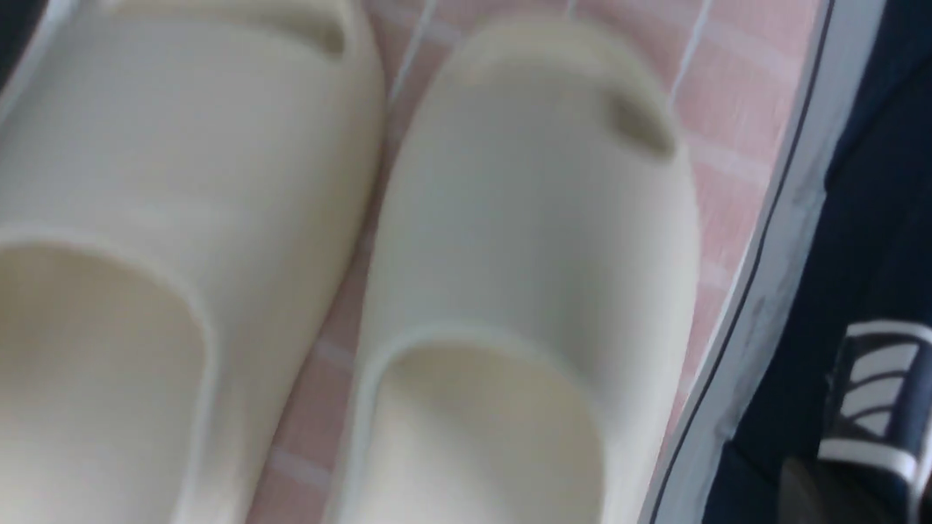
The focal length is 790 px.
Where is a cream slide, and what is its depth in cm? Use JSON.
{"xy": [530, 295], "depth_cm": 21.9}
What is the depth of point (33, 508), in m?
0.26
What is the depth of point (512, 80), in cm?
26.0
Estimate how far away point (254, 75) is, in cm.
24.2
